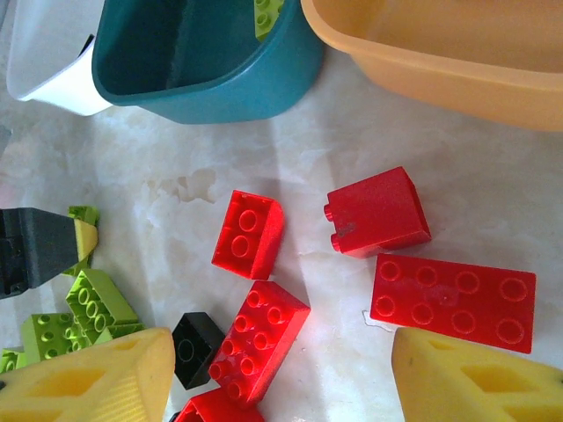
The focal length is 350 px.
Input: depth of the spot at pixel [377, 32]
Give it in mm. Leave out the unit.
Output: 206
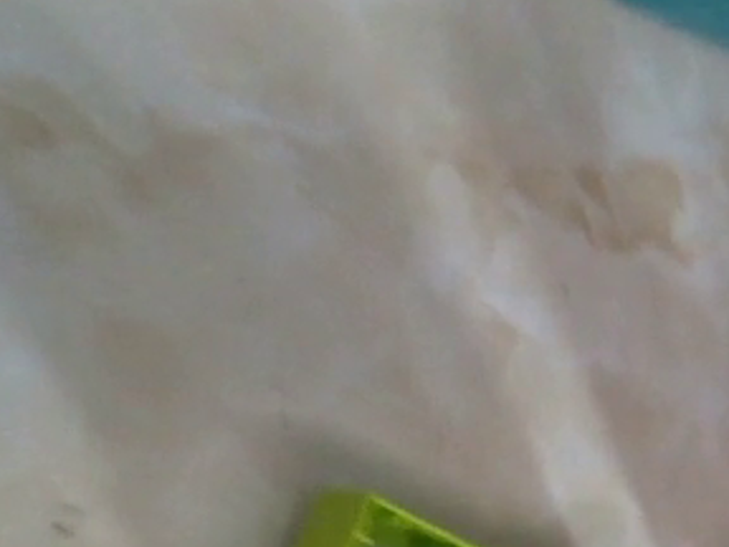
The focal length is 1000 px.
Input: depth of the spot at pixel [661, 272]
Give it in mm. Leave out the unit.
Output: 253
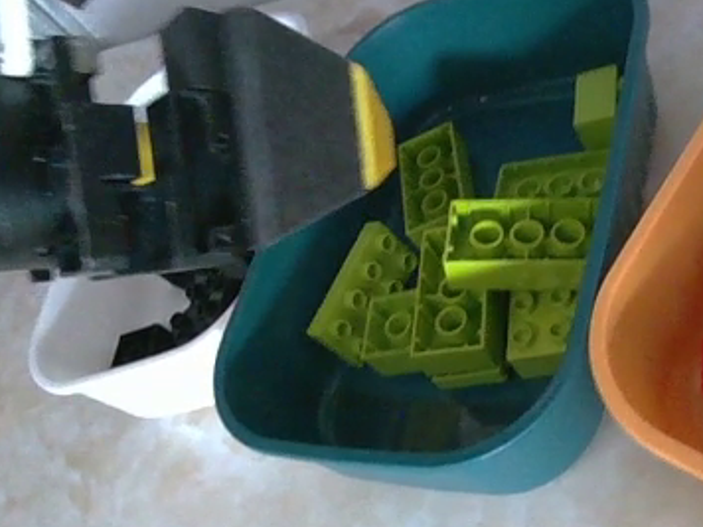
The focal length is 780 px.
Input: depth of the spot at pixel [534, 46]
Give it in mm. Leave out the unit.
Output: 394
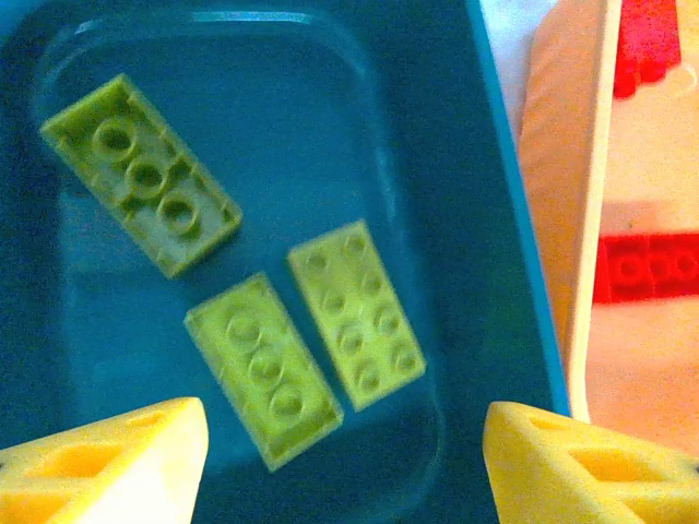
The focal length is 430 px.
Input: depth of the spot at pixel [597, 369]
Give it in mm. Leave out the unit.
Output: 206
